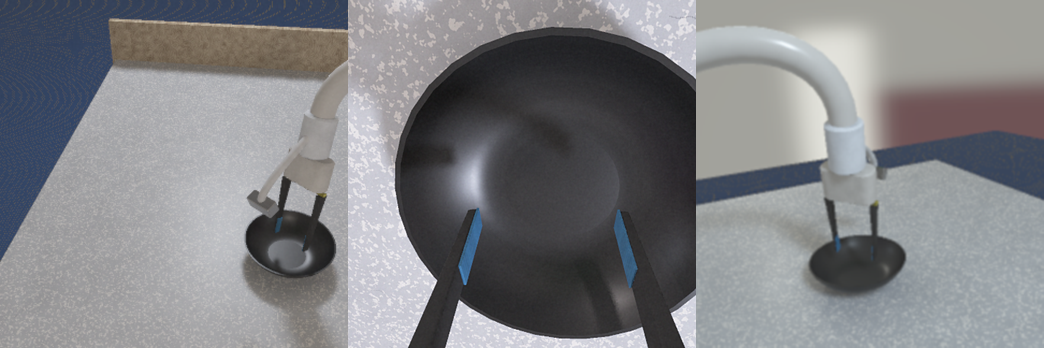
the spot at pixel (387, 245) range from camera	23.1 cm
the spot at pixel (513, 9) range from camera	14.8 cm
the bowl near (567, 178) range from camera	17.4 cm
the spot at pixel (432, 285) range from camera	23.8 cm
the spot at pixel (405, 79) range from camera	17.5 cm
